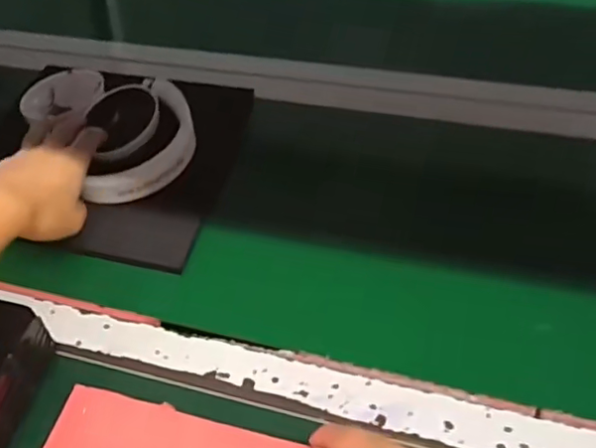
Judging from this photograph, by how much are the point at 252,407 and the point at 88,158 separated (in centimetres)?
24.9

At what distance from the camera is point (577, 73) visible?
860 mm

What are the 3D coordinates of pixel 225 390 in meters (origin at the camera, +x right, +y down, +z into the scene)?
(-0.052, 0.118, 0.418)

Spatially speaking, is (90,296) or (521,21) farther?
(521,21)

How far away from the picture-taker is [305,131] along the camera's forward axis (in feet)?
2.104

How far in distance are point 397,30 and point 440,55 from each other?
0.073m

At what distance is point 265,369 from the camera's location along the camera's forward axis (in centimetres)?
42.9

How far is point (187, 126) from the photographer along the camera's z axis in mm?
551

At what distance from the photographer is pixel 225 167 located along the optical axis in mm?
627

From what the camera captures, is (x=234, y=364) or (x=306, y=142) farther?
(x=306, y=142)

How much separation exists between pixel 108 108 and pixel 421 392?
15.38 inches

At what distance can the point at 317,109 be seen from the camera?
2.130 ft

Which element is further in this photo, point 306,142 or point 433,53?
point 433,53

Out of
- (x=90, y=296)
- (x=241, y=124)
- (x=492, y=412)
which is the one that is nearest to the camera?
(x=492, y=412)

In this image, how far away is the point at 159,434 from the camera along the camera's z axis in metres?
0.387

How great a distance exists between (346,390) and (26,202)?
0.862ft

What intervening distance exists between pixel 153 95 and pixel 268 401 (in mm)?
329

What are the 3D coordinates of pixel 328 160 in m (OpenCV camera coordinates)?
(0.031, -0.068, 0.639)

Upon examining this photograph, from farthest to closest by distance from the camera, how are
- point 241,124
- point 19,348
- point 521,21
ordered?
point 521,21
point 241,124
point 19,348

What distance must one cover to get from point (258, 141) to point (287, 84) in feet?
0.279

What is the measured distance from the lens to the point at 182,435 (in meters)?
0.388

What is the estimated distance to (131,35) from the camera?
3.565 feet

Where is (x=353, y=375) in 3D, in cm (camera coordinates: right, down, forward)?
(3.8, 10.7, 43.0)
